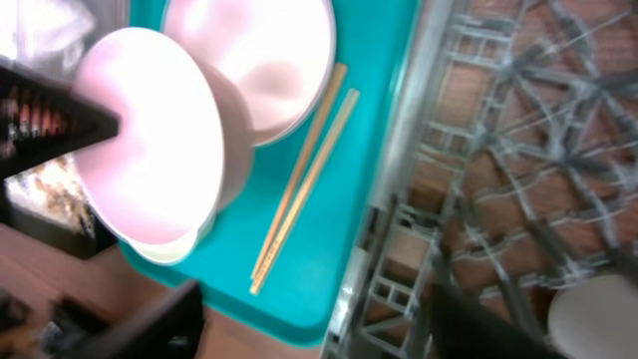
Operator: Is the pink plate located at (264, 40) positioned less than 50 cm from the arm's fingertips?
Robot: Yes.
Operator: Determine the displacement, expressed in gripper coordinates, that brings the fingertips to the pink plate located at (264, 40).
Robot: 5.1 cm to the left, then 6.3 cm up, then 26.1 cm forward.
